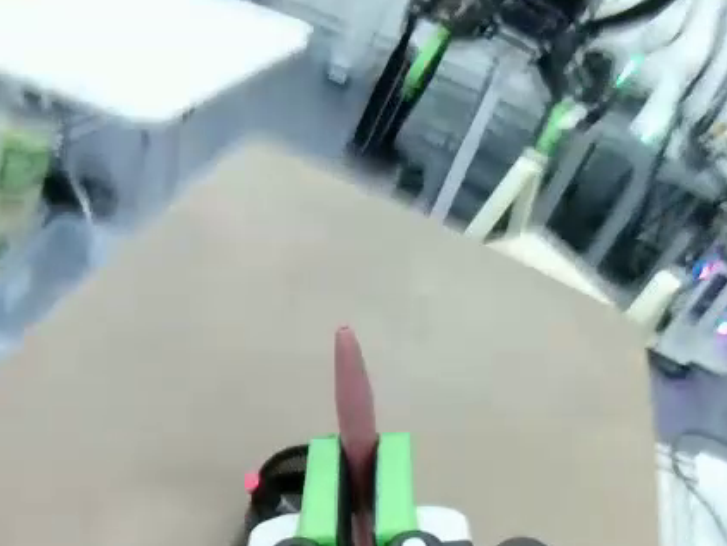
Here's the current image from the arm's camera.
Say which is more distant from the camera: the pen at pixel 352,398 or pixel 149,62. pixel 149,62
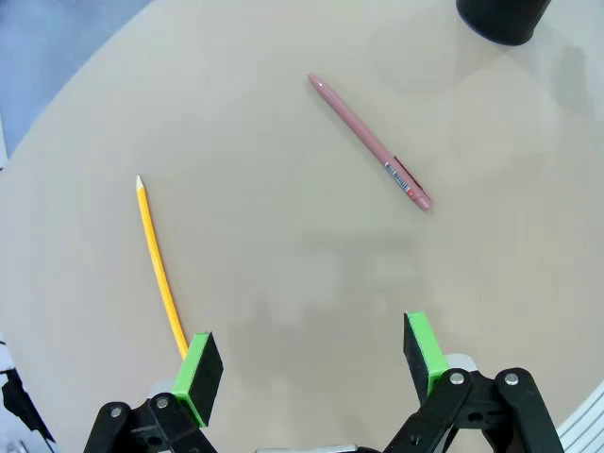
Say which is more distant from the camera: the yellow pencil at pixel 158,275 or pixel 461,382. the yellow pencil at pixel 158,275
